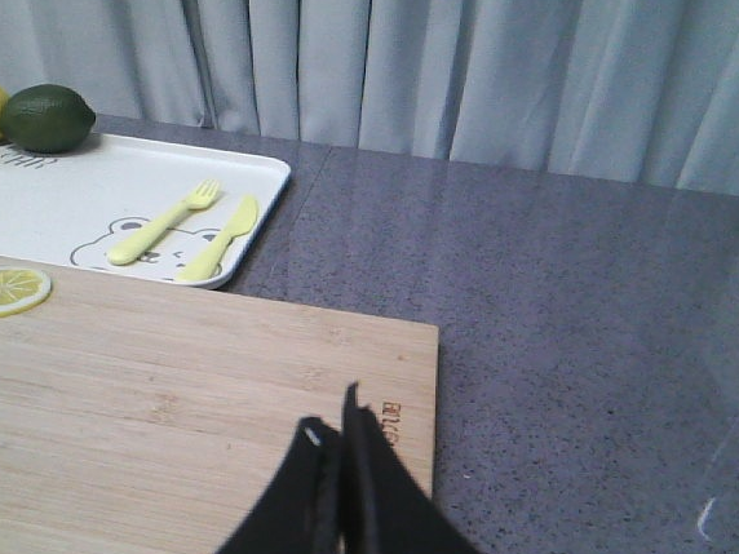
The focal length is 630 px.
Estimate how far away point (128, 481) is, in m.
0.295
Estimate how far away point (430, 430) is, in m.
0.336
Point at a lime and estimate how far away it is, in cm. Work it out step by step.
Pixel: (48, 119)
Endpoints: (31, 150), (62, 87)
Apparent span = √((62 − 31)² + (150 − 87)²) = 70 px
Real span ≈ 7.0 cm
Distance = focal length × real span / apparent span = 630 × 7.0 / 70 = 63.0 cm
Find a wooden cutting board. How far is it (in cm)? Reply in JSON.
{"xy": [105, 426], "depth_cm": 32.2}
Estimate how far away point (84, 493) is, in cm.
28.7
